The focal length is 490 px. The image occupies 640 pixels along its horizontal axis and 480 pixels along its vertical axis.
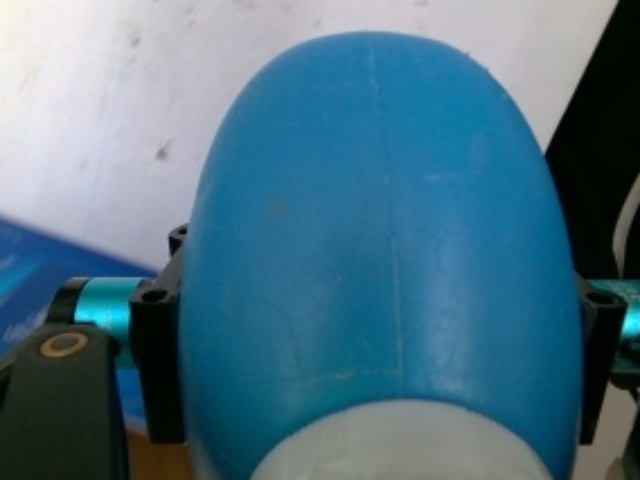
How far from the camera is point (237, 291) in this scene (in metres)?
0.071

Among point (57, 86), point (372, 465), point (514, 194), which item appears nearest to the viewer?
point (372, 465)

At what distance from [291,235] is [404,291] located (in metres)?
0.018

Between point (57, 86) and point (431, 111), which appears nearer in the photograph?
point (431, 111)

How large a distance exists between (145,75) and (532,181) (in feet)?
1.019

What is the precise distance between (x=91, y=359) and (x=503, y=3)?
0.344 metres

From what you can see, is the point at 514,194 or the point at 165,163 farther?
the point at 165,163

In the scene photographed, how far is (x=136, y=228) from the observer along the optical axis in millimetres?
360

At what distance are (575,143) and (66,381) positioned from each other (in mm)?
486

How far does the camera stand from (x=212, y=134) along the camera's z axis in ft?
1.123

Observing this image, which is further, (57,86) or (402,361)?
(57,86)

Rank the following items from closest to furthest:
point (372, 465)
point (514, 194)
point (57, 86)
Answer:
point (372, 465) < point (514, 194) < point (57, 86)

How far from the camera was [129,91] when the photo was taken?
1.090 ft

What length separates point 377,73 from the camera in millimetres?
82

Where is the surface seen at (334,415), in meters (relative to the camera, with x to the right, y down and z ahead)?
(0.002, 0.022, 0.062)

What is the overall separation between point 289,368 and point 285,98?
1.74 inches

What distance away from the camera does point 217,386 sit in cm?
7.0

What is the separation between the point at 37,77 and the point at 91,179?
0.075m

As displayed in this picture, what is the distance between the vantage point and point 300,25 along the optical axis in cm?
32.4

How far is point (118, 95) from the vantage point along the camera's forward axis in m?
0.333

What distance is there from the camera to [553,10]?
1.072ft

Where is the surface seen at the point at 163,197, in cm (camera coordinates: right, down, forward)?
(-11.4, -3.1, 35.4)

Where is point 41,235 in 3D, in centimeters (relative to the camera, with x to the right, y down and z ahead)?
(-20.1, -0.3, 34.7)
